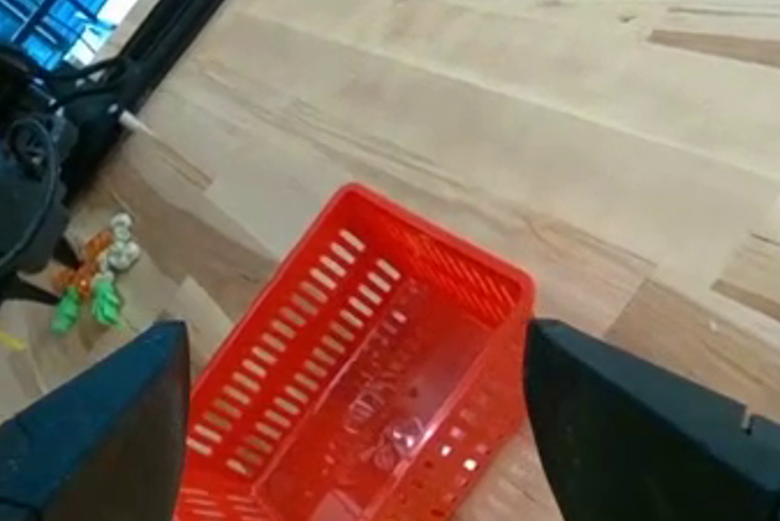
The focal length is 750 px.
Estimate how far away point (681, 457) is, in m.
0.069
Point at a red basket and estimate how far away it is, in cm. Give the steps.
Position in the image: (357, 404)
Edge pixels: (227, 338), (453, 508)
Apparent span = √((453 - 227)² + (508 - 338)²) = 283 px
Actual span ≈ 11.3 cm
Depth = focal length · actual span / apparent span = 750 · 11.3 / 283 = 29.9 cm
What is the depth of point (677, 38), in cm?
32.3
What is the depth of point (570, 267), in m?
0.300
